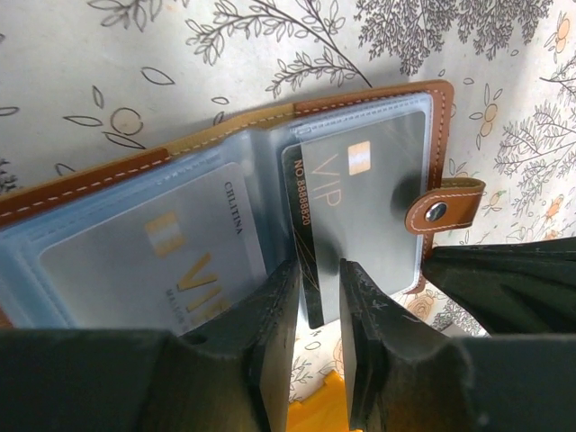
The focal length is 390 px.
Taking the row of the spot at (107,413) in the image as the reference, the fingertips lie above it.
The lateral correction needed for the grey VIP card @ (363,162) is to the right.
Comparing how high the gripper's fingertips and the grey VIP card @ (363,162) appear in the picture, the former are lower.
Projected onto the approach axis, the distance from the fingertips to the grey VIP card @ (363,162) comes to 19 millimeters.
